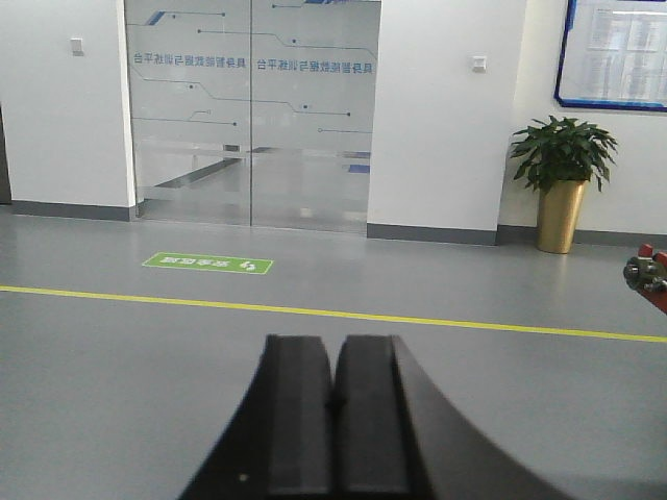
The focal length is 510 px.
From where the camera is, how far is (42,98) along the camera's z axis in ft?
12.472

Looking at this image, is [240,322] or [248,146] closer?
[240,322]

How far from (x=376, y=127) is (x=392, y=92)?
26.5 cm

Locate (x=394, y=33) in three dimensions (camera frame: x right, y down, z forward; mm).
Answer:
(414, -1384, 3519)

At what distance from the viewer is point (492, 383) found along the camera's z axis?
1.936 m

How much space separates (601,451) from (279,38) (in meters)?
3.147

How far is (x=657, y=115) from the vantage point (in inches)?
145.11

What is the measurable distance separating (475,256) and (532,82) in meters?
1.361

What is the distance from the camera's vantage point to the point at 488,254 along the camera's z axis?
354.0 centimetres

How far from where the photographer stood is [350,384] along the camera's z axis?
3.91 inches

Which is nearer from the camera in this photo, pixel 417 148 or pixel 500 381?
pixel 500 381

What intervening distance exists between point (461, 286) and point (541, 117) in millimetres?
1648

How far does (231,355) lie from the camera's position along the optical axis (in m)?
2.043

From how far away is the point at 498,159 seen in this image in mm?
3643

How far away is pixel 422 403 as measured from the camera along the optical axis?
0.309 feet

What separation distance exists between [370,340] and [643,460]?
5.965 feet

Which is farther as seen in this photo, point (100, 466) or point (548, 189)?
point (548, 189)

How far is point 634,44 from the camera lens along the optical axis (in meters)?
3.580

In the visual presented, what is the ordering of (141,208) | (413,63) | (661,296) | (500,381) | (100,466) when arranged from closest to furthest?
1. (661,296)
2. (100,466)
3. (500,381)
4. (413,63)
5. (141,208)

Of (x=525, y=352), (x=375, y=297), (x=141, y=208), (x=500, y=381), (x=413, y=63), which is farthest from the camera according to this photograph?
(x=141, y=208)

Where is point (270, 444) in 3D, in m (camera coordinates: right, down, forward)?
(-0.011, 0.035, 0.086)

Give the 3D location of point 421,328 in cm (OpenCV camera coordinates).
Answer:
(40.3, 42.9, 236.3)

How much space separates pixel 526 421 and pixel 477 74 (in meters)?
2.524
